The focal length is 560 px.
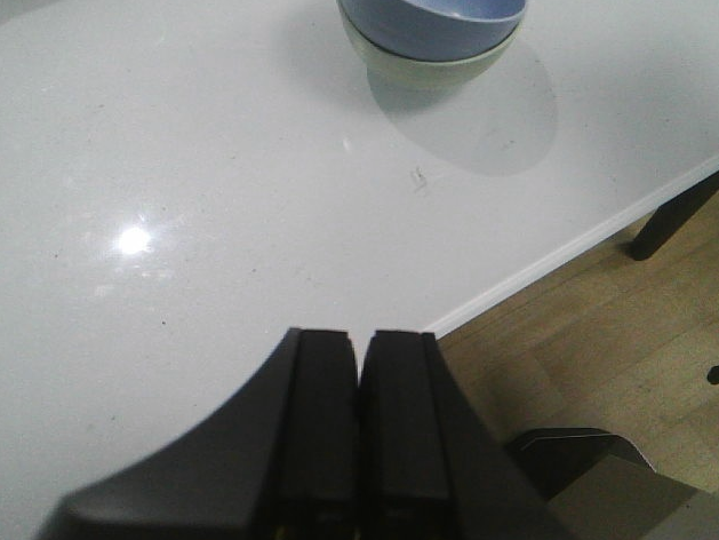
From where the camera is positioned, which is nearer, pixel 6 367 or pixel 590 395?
pixel 6 367

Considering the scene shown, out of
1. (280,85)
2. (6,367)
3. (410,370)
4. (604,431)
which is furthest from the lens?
(604,431)

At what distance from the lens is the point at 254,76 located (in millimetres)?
423

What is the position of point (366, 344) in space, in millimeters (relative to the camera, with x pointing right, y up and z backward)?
(4, -45, -344)

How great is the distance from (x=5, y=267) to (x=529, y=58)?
40.2 centimetres

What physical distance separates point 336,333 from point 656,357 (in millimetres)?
1227

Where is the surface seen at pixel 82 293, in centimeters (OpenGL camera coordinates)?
(-17.3, -1.4, -35.4)

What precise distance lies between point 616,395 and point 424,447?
118.8 cm

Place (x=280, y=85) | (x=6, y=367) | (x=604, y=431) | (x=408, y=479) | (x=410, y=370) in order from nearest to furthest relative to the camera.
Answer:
(x=408, y=479) < (x=410, y=370) < (x=6, y=367) < (x=280, y=85) < (x=604, y=431)

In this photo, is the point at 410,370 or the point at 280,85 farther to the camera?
the point at 280,85

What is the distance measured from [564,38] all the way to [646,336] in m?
0.913

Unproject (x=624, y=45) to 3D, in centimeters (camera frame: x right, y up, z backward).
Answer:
(21.2, 18.0, -44.3)

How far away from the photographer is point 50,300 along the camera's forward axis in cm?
35.2

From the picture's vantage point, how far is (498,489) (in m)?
0.073

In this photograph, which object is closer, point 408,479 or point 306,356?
point 408,479

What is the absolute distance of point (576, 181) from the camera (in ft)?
1.286

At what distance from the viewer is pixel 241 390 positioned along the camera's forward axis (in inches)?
3.59

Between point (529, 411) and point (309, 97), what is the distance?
0.892 meters

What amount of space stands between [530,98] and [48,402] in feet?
1.249

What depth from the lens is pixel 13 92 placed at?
0.414 meters

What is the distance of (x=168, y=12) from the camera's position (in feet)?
1.462

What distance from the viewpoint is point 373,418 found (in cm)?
8.9

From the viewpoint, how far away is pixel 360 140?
0.402 metres
